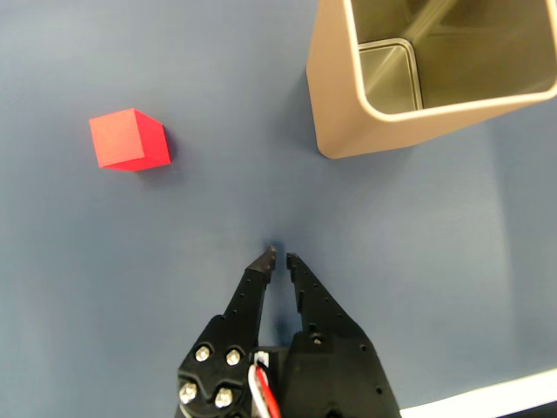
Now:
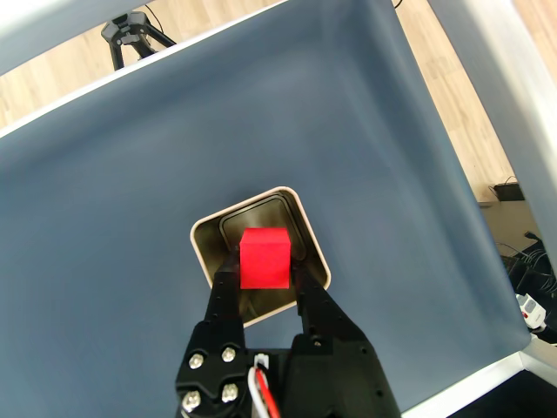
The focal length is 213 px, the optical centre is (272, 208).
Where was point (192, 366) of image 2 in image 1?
on the gripper
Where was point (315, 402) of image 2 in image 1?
on the gripper
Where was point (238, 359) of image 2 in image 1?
on the gripper
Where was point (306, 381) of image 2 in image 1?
on the gripper
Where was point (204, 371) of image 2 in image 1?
on the gripper
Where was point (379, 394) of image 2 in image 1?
on the gripper
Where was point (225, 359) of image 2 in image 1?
on the gripper
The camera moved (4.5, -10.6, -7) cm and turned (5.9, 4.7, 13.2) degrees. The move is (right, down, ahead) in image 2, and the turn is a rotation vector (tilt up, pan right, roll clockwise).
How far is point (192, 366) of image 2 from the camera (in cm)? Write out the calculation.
In image 1: it moves with the camera, so can't triangulate
Depth ≈ 7.3 cm
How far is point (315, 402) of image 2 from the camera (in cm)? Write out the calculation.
In image 1: it moves with the camera, so can't triangulate
Depth ≈ 6.2 cm
